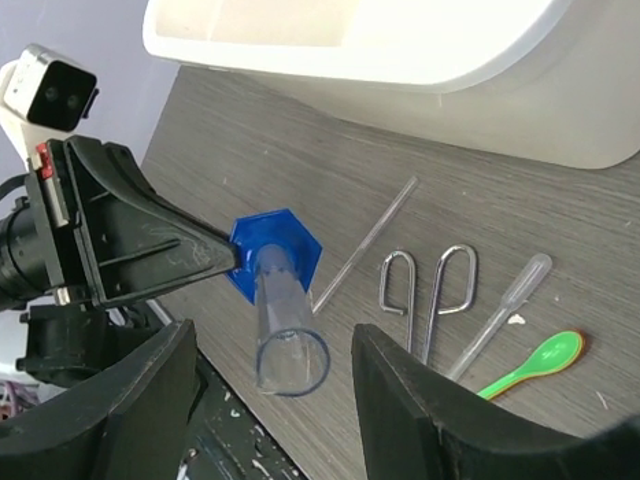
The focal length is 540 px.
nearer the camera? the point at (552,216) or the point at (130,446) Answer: the point at (130,446)
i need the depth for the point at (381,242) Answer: 43.0 centimeters
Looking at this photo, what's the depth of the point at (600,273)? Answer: 31.5 centimeters
